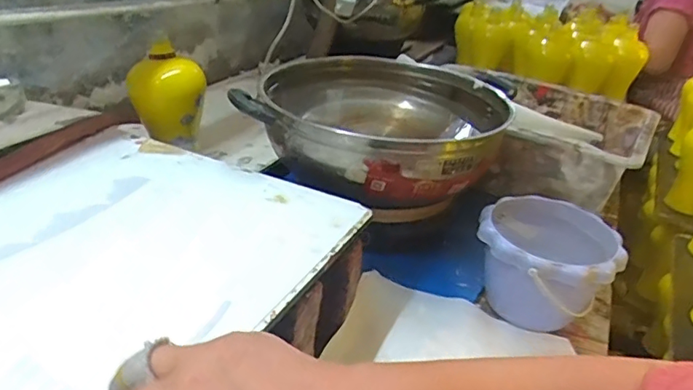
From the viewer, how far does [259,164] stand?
85.9 cm

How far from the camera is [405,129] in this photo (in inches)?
29.52

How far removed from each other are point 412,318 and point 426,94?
0.401m

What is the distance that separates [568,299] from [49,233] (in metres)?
0.527

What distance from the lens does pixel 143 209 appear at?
557mm

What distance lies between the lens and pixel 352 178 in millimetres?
617

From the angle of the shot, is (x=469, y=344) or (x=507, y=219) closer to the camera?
(x=469, y=344)

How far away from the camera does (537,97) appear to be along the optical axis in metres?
1.156

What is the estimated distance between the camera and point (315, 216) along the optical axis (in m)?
0.554

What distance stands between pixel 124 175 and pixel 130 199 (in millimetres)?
57

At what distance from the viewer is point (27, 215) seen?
53.0cm

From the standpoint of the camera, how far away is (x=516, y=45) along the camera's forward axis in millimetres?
1368

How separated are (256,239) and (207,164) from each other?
17.0 centimetres

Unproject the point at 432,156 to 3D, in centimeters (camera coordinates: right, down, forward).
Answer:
(9.5, -4.3, 60.1)

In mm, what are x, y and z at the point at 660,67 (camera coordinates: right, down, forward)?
(1289, -524, 2216)

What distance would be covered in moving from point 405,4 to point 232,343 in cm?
121.7

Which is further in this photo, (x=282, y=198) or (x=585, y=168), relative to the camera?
(x=585, y=168)

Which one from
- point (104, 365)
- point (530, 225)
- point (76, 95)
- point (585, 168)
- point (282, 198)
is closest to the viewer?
point (104, 365)

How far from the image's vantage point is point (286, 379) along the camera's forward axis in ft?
0.916

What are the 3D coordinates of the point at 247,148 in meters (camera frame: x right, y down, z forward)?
(-0.172, -0.081, 0.937)

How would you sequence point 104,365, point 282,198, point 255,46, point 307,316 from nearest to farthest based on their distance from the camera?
point 104,365
point 307,316
point 282,198
point 255,46

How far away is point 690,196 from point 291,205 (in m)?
0.950
